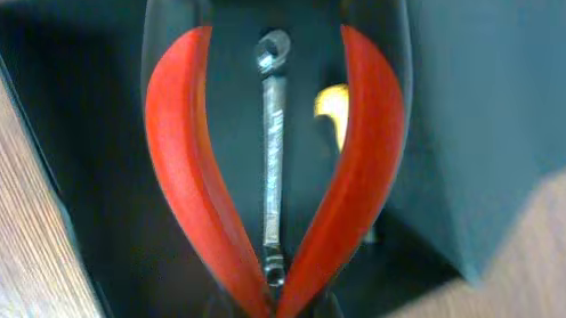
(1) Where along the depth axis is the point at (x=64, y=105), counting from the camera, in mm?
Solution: It's roughly 212 millimeters from the lens.
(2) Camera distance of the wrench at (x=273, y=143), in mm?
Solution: 247 millimeters from the camera.
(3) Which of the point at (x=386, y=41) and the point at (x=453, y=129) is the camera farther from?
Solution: I'd go with the point at (x=453, y=129).
